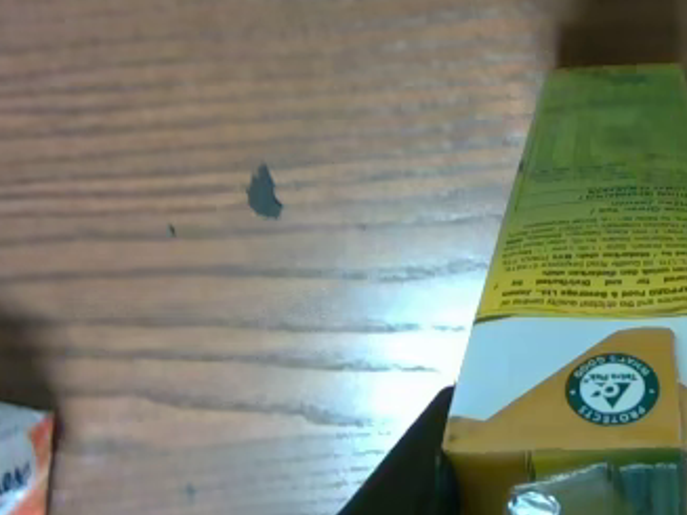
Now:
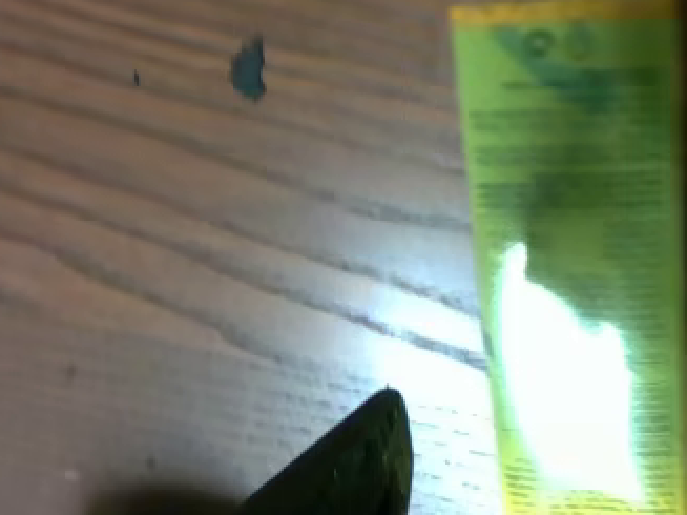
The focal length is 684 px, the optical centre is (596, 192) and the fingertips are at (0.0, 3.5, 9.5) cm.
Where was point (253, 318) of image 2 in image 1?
[328, 396]
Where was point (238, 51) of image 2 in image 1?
[249, 181]
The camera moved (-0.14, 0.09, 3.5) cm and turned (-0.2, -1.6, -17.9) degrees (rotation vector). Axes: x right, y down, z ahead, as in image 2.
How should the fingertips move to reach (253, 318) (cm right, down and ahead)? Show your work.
Match in image 1: (328, 396)
Lens distortion: small
With the camera's turn undone = (328, 396) rotated by (0.2, 1.6, 17.9) degrees = (301, 303)
Shift in x = 301 - 253 = 48 px
Pixels from centre = 301 - 596 = -295 px
Depth = (focal length * move right - pixels from centre * move ahead) / shift = (684 * (-0.14) - (-295) * 3.5) / 48 = (-95.76 - (-1032.5)) / 48 = 936.74 / 48 = 19.5 cm
Right of the camera = (x - centre x) * depth / focal length = (253 - 596) * 19.5 / 684 = -9.8 cm
Down from the camera = (y - centre y) * depth / focal length = (318 - 192) * 19.5 / 684 = 3.6 cm
From the fingertips = (right, down, depth) - fingertips = (-9.8, 3.6, 19.5) - (0.0, 3.5, 9.5) = (-9.8, 0.1, 10.0) cm
Between the fingers? no
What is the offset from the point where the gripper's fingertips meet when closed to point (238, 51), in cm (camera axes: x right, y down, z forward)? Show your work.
Match in image 1: (249, 181)
Lens distortion: small
With the camera's turn undone = (249, 181) rotated by (0.2, 1.6, 17.9) degrees = (292, 77)
Shift in x = 292 - 238 = 54 px
Pixels from centre = 292 - 596 = -304 px
Depth = (focal length * move right - pixels from centre * move ahead) / shift = (684 * (-0.14) - (-304) * 3.5) / 54 = (-95.76 - (-1064)) / 54 = 968.24 / 54 = 17.9 cm
Right of the camera = (x - centre x) * depth / focal length = (238 - 596) * 17.9 / 684 = -9.4 cm
Down from the camera = (y - centre y) * depth / focal length = (51 - 192) * 17.9 / 684 = -3.7 cm
From the fingertips = (right, down, depth) - fingertips = (-9.4, -3.7, 17.9) - (0.0, 3.5, 9.5) = (-9.4, -7.2, 8.4) cm
Between the fingers? no
